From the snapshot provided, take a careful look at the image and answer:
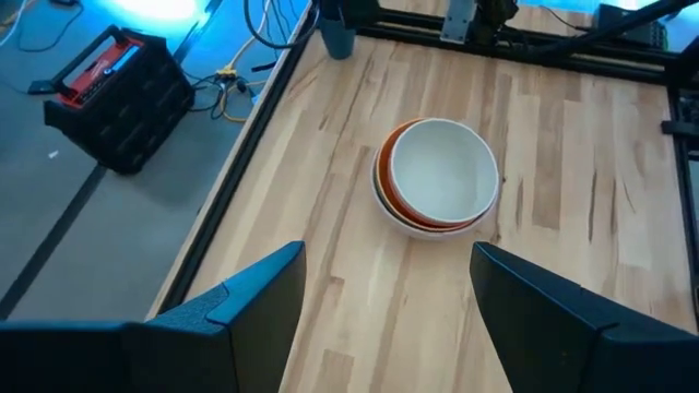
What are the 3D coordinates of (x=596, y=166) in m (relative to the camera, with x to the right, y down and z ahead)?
(0.436, -0.060, 0.625)

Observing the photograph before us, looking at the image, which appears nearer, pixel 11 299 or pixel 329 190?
pixel 329 190

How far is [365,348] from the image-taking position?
500mm

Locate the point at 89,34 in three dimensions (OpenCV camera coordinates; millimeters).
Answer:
(-1604, -1010, 2127)

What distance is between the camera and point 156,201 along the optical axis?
62.53 inches

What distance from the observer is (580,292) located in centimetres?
7.2

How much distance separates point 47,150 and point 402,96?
1.930 metres

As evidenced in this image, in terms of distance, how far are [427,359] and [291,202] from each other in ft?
1.068

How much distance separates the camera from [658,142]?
0.646 metres

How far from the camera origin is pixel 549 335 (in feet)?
0.226

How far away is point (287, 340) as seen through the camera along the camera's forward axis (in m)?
0.087

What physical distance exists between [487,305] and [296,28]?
830 millimetres

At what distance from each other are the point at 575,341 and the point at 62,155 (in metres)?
2.236

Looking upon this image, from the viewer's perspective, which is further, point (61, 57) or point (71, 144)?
point (61, 57)

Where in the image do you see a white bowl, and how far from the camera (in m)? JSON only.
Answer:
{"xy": [443, 174], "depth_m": 0.509}

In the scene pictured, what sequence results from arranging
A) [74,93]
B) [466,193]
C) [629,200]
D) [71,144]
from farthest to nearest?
[71,144] > [74,93] > [629,200] > [466,193]

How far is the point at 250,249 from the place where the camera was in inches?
22.51

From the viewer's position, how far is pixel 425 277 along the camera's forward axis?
54.3 centimetres
